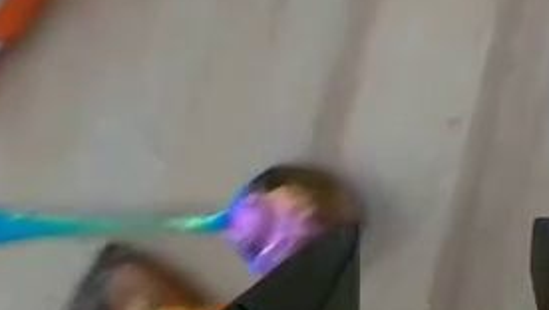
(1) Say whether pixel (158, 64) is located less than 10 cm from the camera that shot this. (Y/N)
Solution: N.
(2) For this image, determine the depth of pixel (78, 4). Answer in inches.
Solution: 9.6 in.
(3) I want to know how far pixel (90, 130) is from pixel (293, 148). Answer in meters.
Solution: 0.075 m.
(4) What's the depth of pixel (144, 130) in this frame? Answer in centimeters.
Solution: 23.0 cm.
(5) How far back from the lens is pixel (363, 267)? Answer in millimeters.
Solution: 198 mm.
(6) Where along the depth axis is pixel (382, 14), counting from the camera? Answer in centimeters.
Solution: 20.3 cm.
